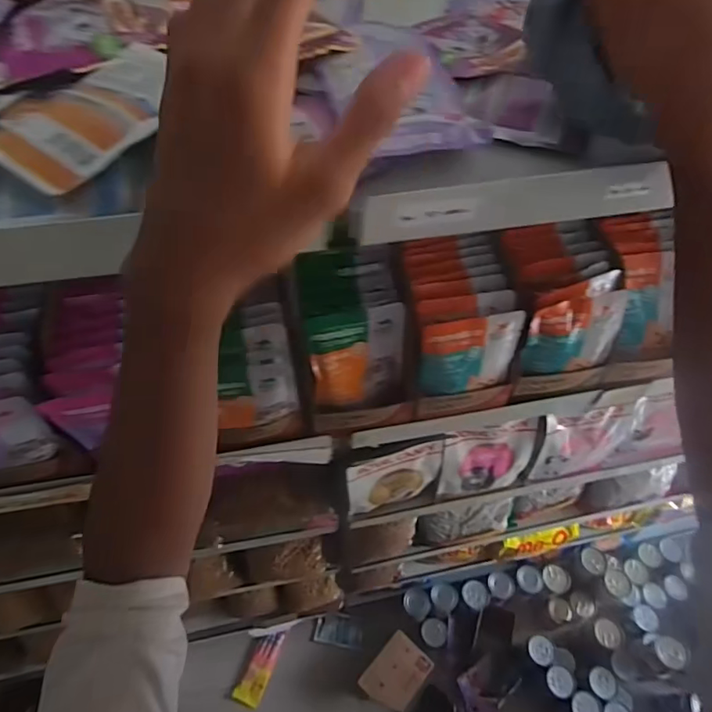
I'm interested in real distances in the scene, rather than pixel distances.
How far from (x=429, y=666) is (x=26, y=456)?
127.5cm

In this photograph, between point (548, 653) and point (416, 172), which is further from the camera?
point (548, 653)

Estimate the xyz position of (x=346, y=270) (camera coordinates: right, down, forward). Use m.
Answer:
(-0.009, -0.081, 0.483)

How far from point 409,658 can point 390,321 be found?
4.066ft

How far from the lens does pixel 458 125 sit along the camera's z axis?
0.960 ft

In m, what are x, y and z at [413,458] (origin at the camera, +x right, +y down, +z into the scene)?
(0.079, 0.141, 0.697)

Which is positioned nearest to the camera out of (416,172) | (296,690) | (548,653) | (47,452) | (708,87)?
(708,87)

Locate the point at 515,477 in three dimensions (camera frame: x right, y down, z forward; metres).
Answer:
(0.245, 0.187, 0.780)

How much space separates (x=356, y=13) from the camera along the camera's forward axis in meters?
0.407

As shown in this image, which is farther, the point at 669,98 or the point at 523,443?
the point at 523,443

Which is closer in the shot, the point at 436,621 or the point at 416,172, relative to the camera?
the point at 416,172

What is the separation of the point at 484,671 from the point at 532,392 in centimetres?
120.5

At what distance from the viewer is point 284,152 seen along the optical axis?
204 mm

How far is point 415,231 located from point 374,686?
1406 mm

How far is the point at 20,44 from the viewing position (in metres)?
0.325

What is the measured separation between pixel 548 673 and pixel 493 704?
8.58 inches

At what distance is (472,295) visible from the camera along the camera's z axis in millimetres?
467

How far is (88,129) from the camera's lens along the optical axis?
269 mm

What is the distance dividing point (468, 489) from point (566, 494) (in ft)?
1.330

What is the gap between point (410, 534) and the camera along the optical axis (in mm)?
990

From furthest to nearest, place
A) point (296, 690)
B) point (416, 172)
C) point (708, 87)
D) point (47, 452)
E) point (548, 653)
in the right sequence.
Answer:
point (296, 690)
point (548, 653)
point (47, 452)
point (416, 172)
point (708, 87)

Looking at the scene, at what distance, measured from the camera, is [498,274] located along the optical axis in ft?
1.573

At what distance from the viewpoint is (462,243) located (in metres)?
0.505
